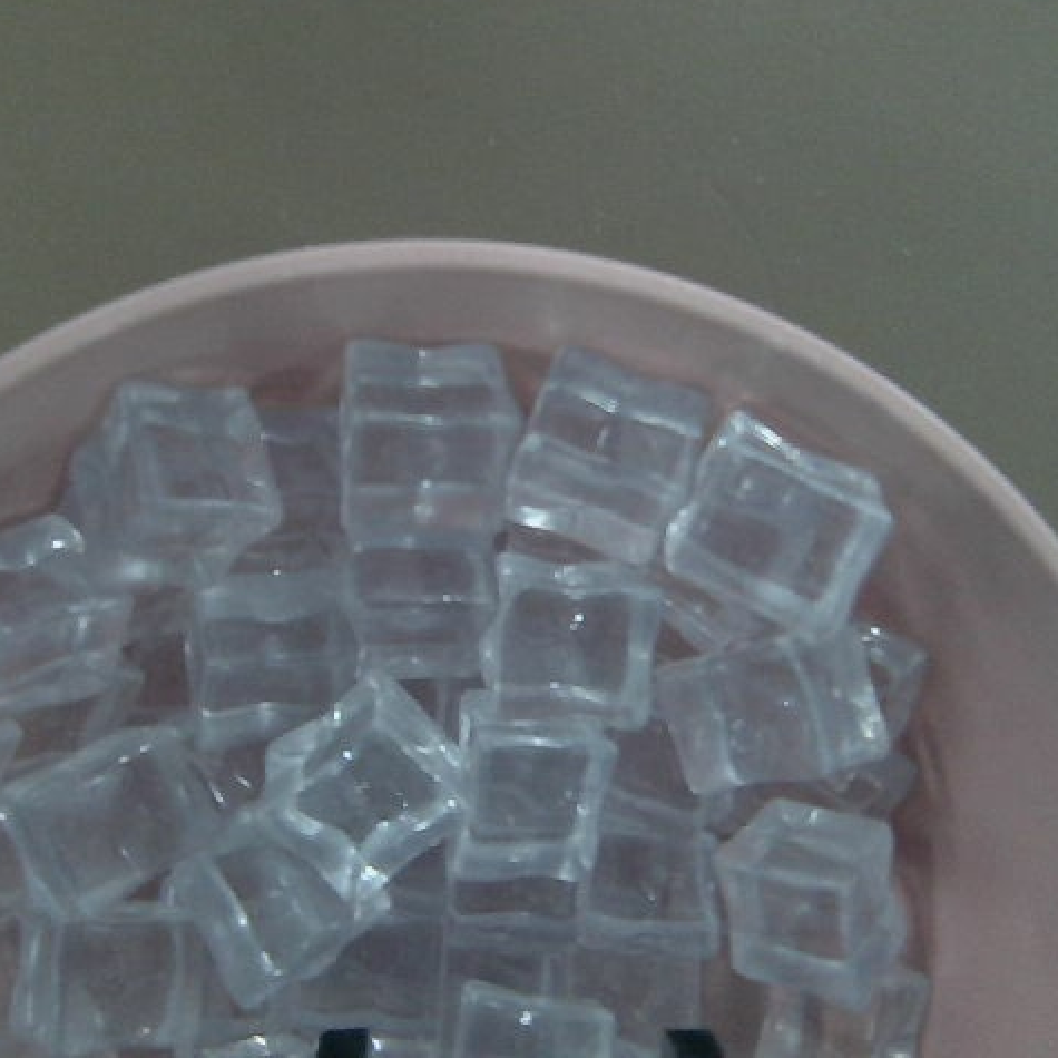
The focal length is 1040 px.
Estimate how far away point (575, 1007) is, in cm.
15.8
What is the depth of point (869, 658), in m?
0.164
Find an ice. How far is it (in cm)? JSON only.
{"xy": [604, 462], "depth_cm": 14.8}
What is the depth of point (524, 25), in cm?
22.5
